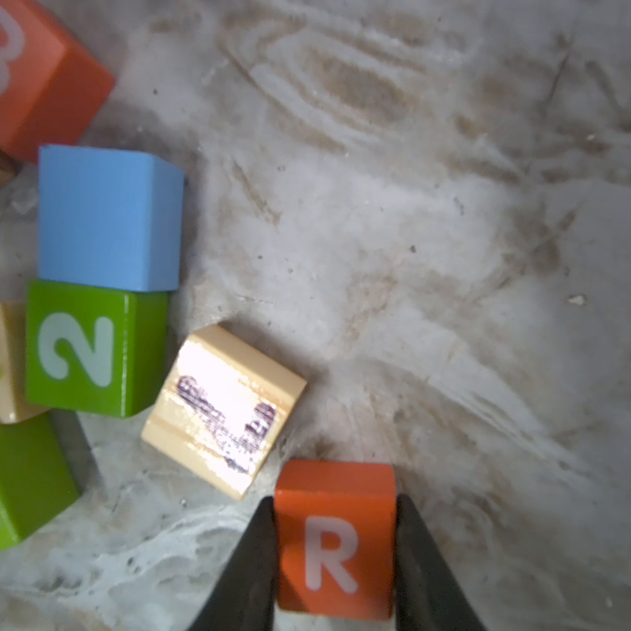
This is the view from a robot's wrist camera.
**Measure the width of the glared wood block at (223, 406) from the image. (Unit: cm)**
3.0 centimeters

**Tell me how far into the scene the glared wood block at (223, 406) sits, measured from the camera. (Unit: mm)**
84 millimeters

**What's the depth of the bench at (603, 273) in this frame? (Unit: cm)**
8.7 centimeters

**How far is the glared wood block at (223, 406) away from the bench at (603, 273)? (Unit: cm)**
9.8 centimeters

